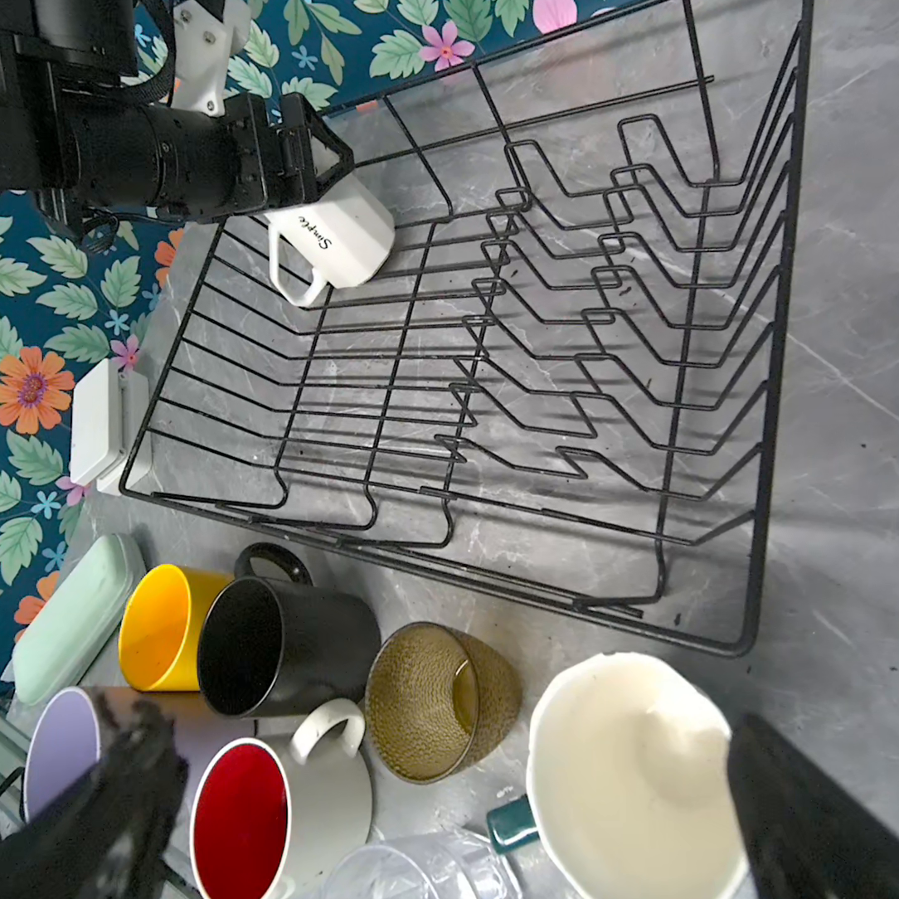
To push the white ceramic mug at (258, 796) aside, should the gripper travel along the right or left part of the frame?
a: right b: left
b
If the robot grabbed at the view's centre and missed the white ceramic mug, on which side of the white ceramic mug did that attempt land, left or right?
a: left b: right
b
